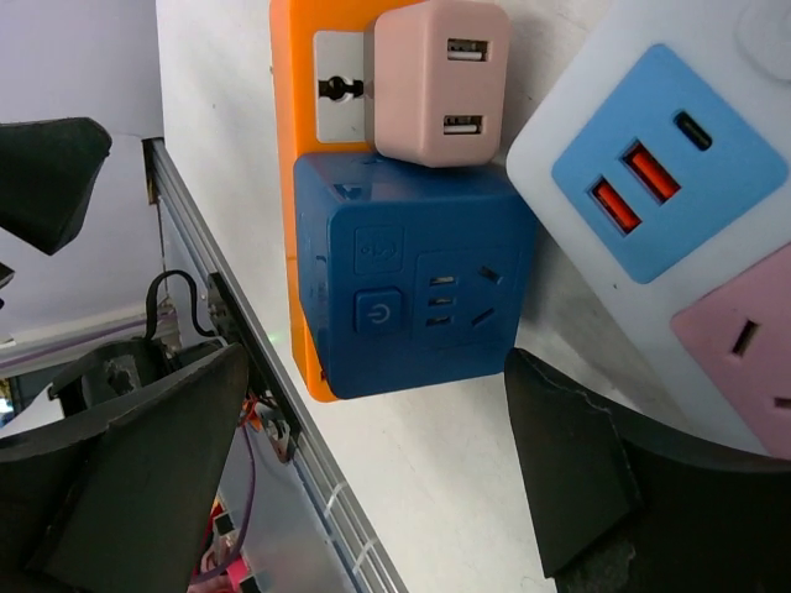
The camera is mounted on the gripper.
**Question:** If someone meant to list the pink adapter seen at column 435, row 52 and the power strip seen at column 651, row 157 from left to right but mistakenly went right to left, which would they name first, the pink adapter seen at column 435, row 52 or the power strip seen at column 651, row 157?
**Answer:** The power strip

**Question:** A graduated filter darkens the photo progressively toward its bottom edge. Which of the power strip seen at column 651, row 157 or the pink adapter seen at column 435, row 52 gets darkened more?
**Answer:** The power strip

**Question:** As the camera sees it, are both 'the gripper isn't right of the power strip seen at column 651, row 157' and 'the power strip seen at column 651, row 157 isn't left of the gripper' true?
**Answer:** Yes

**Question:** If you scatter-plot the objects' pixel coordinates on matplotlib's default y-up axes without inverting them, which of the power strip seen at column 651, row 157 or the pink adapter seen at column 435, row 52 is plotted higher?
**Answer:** The power strip

